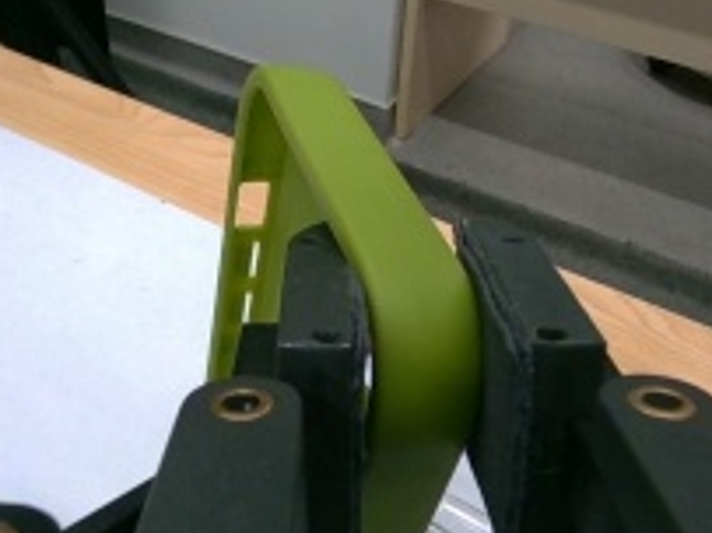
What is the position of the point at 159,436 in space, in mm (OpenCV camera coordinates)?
(-77, 67, 299)

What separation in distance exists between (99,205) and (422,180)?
1.175m

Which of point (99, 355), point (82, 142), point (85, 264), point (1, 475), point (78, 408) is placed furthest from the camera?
point (82, 142)

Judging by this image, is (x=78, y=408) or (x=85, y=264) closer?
(x=78, y=408)

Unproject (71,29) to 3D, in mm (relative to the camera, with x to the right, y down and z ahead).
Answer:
(-565, -471, 1479)

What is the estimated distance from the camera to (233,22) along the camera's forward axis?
1.643 m

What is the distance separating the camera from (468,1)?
1383 millimetres

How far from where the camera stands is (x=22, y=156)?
0.436 meters

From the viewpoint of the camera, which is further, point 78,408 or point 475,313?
point 78,408

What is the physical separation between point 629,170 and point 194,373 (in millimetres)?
1458

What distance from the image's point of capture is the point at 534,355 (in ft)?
0.216

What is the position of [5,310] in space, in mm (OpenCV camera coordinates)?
(-161, 20, 344)

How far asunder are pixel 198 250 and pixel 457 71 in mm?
1484

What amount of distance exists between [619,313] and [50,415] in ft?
0.899

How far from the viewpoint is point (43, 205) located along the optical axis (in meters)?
0.402

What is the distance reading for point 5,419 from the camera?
0.984 feet

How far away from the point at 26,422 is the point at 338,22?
1.334 metres

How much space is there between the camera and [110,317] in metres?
0.345

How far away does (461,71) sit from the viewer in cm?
177.8

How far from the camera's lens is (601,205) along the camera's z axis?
4.966 feet

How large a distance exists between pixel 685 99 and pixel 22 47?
1.526 metres

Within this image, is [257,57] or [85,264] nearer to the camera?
[85,264]

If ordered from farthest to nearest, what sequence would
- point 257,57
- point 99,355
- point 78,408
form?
point 257,57 → point 99,355 → point 78,408
